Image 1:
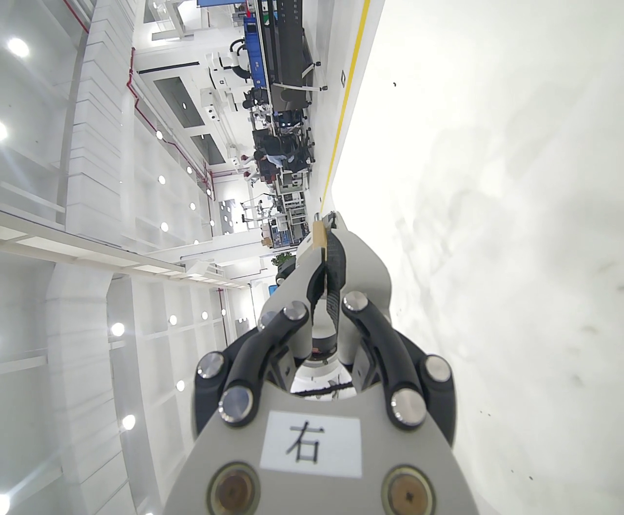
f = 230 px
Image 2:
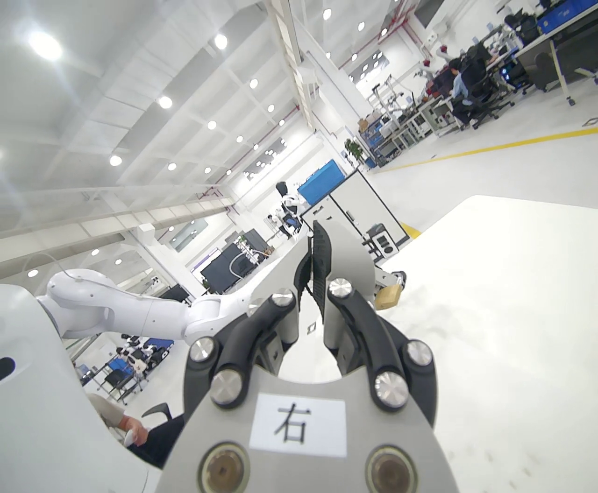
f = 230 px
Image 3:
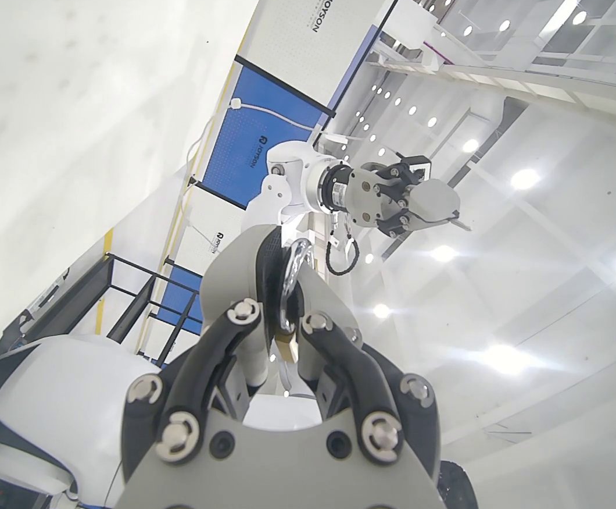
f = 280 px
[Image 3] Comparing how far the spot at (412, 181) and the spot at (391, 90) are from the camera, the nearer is the spot at (412, 181).
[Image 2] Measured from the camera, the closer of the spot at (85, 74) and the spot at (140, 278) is the spot at (85, 74).
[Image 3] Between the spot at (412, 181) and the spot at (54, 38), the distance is 0.30 meters.
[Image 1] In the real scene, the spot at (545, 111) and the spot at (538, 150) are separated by 0.02 meters, point to point.
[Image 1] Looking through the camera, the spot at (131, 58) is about 3.99 meters away.
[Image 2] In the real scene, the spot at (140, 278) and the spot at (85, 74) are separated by 4.29 meters, point to point.
